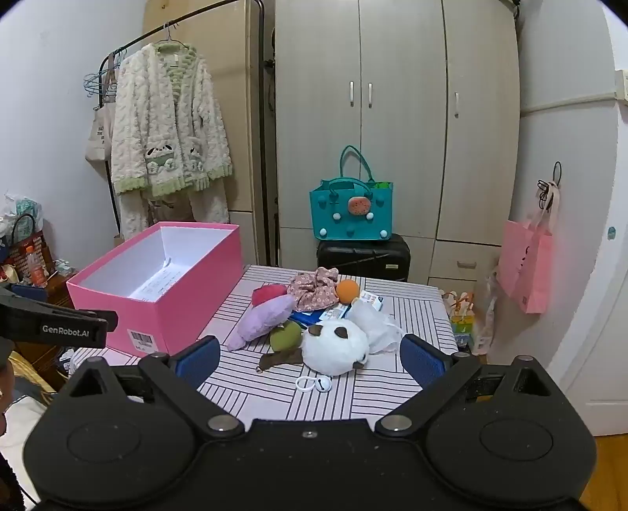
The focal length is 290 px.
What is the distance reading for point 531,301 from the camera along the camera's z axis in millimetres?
713

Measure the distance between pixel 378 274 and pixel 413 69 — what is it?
0.823 m

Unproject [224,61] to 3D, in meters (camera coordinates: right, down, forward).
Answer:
(-0.400, -1.005, 1.080)

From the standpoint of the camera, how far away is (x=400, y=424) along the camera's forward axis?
2.14 inches

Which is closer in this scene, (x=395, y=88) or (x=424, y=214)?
(x=395, y=88)

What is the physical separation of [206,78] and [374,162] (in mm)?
825

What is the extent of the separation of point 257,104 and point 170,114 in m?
0.455

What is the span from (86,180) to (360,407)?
1.674 metres

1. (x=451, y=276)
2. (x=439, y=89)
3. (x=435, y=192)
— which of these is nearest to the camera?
(x=439, y=89)

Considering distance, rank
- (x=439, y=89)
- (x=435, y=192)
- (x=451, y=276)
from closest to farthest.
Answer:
(x=439, y=89) < (x=435, y=192) < (x=451, y=276)

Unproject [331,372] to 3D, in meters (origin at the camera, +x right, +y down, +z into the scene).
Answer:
(0.029, 0.126, 0.359)

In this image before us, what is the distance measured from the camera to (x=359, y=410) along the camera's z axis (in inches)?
12.65

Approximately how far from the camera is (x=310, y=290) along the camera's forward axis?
49.2 centimetres

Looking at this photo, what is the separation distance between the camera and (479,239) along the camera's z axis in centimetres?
113.1

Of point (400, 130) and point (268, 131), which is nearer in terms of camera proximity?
point (400, 130)

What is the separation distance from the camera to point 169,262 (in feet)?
2.064

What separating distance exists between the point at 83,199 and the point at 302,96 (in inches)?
49.08

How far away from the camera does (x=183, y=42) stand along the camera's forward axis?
3.422 ft

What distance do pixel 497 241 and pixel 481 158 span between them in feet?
1.256

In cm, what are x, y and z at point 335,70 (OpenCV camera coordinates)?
(10.3, -79.8, 94.6)

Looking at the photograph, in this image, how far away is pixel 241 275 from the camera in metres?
0.603

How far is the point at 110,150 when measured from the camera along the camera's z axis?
3.509 ft
